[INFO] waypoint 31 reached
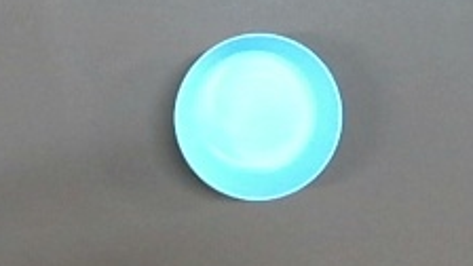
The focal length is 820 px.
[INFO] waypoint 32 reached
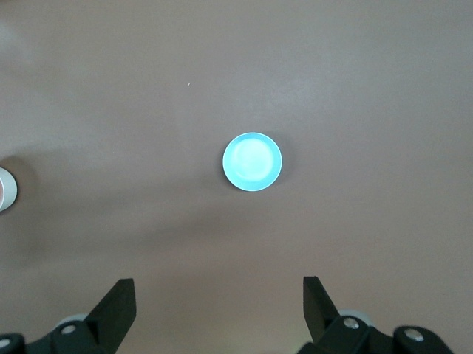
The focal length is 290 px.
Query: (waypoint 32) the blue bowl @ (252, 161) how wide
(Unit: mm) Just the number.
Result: 126
